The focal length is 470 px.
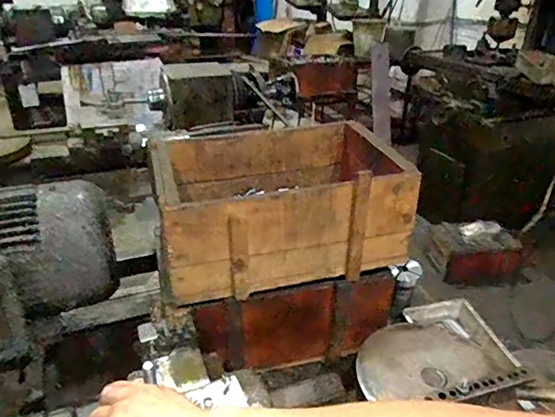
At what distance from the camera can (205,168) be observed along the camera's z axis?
31.47 inches

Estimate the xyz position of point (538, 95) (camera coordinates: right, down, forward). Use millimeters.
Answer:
(1174, -507, 2115)

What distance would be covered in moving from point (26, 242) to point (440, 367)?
0.57 metres

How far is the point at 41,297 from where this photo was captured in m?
0.65

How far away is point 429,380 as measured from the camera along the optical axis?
589 millimetres

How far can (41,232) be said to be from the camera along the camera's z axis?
0.64m

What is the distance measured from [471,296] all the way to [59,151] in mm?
1968

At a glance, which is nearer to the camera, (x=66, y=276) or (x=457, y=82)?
(x=66, y=276)

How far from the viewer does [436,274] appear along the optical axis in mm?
2352

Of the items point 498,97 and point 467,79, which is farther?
point 467,79

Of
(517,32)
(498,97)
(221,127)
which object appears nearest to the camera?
(221,127)

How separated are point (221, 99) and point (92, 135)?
0.37m

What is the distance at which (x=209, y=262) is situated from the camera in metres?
0.62

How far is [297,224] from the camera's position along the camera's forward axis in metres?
0.63

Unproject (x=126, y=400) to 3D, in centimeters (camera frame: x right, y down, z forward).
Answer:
(-12.1, 15.4, 37.6)

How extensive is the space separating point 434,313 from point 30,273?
66.5cm

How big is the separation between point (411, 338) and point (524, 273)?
1.93 m

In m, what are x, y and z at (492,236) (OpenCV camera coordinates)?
(1.032, 0.137, 2.262)

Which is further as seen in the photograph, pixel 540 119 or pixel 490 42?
pixel 490 42

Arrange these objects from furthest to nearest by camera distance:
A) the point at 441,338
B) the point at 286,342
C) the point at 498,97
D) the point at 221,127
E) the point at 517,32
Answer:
the point at 517,32
the point at 498,97
the point at 221,127
the point at 286,342
the point at 441,338

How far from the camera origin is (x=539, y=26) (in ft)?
8.05

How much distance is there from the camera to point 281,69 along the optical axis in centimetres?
248.6

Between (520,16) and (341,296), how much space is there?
2268 mm
